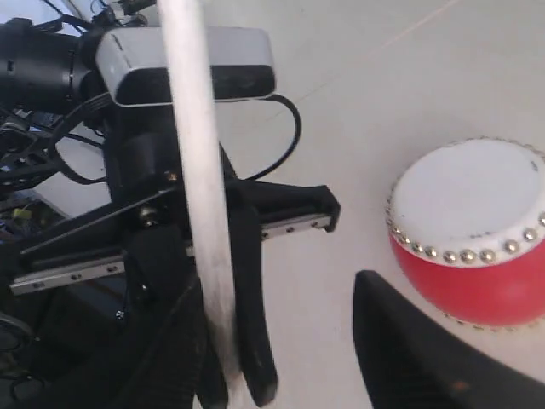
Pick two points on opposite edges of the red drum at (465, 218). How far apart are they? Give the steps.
True span ≈ 13.7 cm
Endpoints: (465, 141), (465, 320)
Span in pixels = 320 - 141 = 179 px
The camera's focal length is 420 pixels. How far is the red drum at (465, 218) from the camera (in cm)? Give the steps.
Depth = focal length * true span / span in pixels = 420 * 13.7 / 179 = 32.1 cm
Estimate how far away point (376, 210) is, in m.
0.493
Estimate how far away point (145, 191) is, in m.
0.189
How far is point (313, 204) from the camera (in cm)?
22.0
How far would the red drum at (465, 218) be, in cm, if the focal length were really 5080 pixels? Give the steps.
Depth = focal length * true span / span in pixels = 5080 * 13.7 / 179 = 388.8 cm
